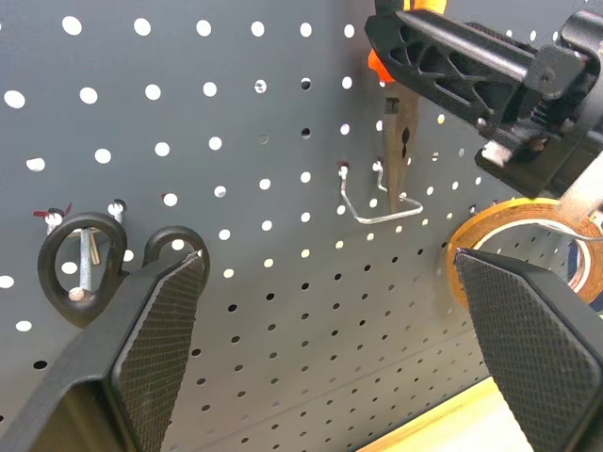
distance from the surface at <416, 423> to the surface at <221, 261> is roughly 287 mm
Relative to the camera, the surface at <416, 423> is deeper than the surface at <462, 234> by 99 mm.
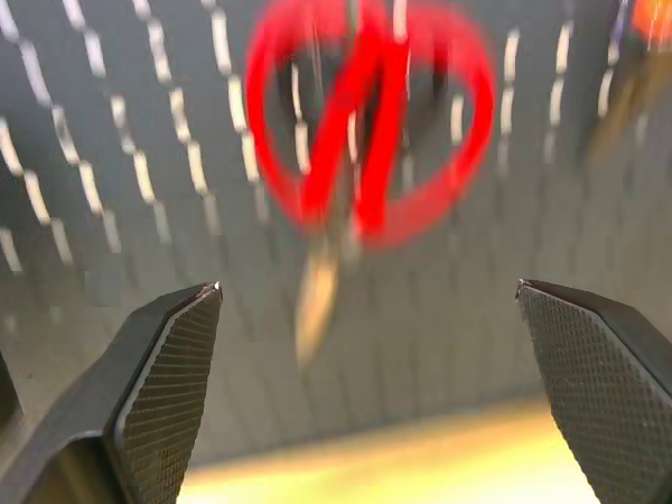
distance from the surface at <196, 112> to the surface at <497, 52> is roughly 126 mm
